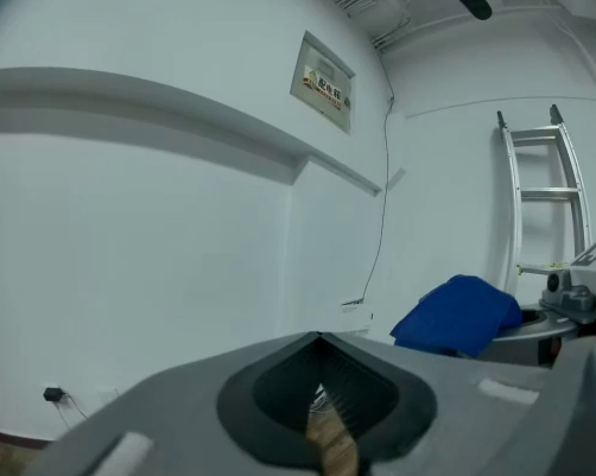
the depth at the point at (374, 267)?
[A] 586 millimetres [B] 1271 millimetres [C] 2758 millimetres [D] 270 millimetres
B
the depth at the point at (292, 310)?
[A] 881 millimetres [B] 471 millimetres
A
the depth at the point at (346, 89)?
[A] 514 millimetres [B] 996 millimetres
B
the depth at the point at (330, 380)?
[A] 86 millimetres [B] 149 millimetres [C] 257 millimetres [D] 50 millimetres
A
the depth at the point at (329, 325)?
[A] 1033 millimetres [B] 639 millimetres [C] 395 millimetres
A
